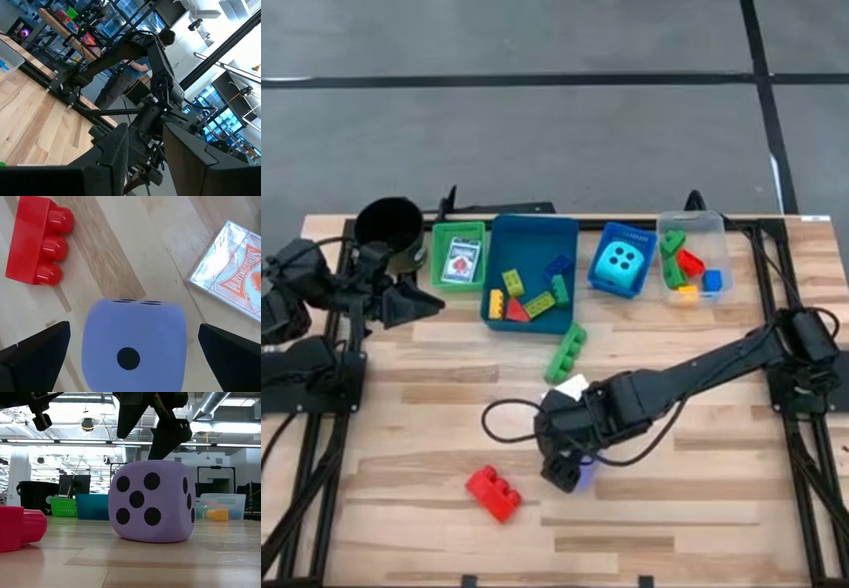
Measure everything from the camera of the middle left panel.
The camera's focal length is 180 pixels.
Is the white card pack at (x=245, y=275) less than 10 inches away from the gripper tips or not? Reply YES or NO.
YES
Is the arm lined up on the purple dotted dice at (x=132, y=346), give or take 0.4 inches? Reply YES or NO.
NO
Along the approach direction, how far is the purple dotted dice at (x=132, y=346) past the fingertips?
around 0.6 inches
